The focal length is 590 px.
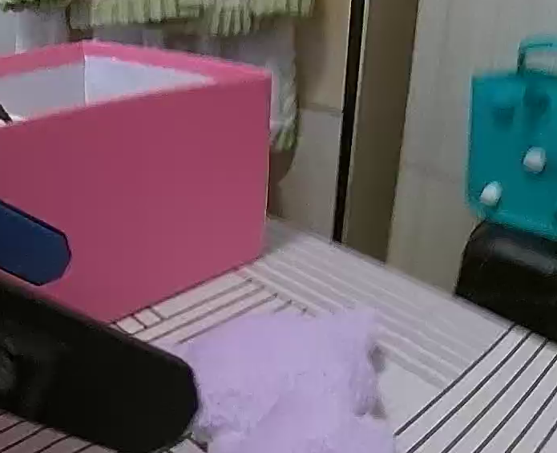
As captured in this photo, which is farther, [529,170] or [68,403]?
[529,170]

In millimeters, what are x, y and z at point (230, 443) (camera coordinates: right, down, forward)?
(-16, 71, 188)

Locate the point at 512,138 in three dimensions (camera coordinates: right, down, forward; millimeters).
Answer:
(301, -124, 734)

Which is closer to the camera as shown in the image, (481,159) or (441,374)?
(441,374)

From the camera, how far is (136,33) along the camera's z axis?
1.084m

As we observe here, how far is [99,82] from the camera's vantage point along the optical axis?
434mm

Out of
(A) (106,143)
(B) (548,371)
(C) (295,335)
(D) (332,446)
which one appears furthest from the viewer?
(B) (548,371)

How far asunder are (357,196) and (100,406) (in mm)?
1234

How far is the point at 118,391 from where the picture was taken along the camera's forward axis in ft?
0.309

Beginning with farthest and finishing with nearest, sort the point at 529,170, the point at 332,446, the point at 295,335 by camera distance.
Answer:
1. the point at 529,170
2. the point at 295,335
3. the point at 332,446

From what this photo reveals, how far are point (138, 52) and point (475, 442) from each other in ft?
1.053

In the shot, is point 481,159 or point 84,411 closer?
point 84,411

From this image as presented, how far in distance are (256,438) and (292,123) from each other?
115.2cm

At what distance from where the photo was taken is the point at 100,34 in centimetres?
102.0

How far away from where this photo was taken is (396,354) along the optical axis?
0.914ft

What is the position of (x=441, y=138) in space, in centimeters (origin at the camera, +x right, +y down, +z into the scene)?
(27.5, -15.6, 98.8)

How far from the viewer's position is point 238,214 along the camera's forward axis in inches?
13.09

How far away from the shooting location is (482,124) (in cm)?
75.1

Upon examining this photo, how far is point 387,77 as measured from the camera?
122.9 cm

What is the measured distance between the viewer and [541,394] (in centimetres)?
25.6

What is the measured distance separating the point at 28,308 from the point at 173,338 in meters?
0.204

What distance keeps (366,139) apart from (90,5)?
63.1 cm

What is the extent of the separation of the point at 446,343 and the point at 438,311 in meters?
0.031
